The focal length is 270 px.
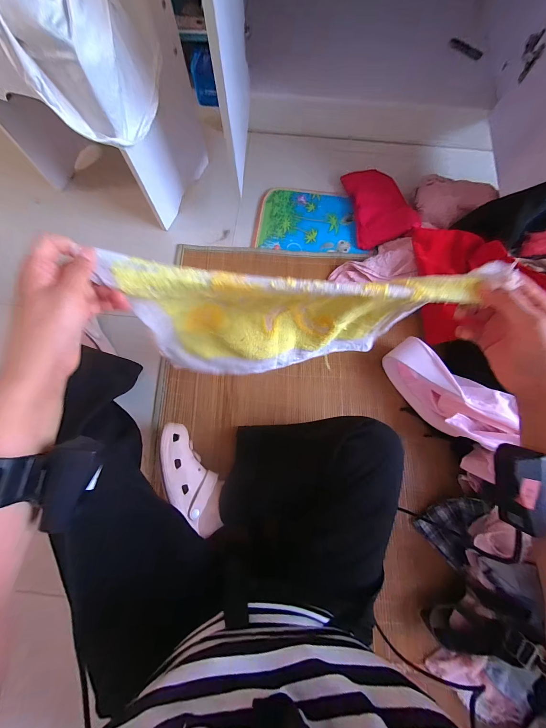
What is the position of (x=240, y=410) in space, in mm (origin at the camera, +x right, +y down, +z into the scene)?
(-73, 105, 609)

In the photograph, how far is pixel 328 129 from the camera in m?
0.97

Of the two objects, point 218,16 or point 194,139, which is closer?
point 218,16

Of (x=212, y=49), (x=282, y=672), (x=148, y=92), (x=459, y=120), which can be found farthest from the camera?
(x=459, y=120)

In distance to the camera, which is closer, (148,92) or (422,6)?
(148,92)

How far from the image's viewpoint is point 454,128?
0.81 metres

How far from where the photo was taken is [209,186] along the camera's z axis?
0.74 meters

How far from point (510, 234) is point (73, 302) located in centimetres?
81.8

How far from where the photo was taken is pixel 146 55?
0.48 metres

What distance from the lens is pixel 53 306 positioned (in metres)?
0.21

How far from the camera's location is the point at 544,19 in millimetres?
590

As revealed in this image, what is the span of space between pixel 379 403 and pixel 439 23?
4.291 feet

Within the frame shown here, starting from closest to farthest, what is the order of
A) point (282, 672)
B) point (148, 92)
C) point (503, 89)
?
point (282, 672) < point (148, 92) < point (503, 89)

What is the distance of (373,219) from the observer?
729mm

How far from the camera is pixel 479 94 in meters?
0.79

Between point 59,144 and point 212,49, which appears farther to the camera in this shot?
point 59,144

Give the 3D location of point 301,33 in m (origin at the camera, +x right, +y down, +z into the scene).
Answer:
(0.107, -1.245, 1.018)

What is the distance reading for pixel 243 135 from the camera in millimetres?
676

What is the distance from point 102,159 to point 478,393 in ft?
3.75

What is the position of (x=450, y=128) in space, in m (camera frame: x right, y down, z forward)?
(0.538, -0.714, 0.822)

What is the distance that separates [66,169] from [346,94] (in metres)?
1.10

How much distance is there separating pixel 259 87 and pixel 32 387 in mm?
1463

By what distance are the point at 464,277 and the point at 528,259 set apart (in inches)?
24.23
